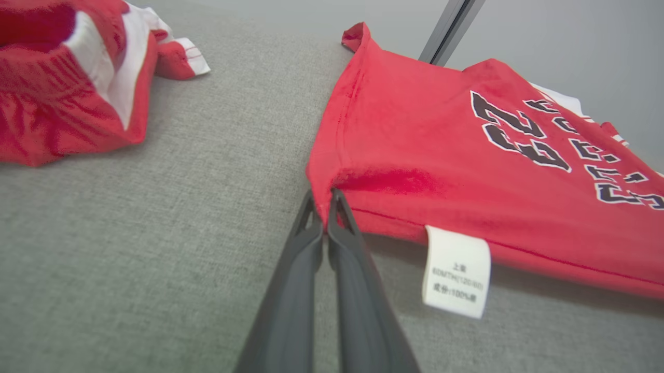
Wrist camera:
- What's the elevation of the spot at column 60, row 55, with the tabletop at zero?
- 5.4 centimetres
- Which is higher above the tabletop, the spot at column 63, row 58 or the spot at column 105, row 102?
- the spot at column 63, row 58
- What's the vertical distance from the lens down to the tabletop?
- 11.8 centimetres
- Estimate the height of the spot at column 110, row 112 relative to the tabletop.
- 2.7 centimetres
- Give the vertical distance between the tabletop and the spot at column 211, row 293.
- 0.0 centimetres
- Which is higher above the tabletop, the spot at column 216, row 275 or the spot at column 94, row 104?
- the spot at column 94, row 104
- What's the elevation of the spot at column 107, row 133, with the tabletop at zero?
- 2.0 centimetres
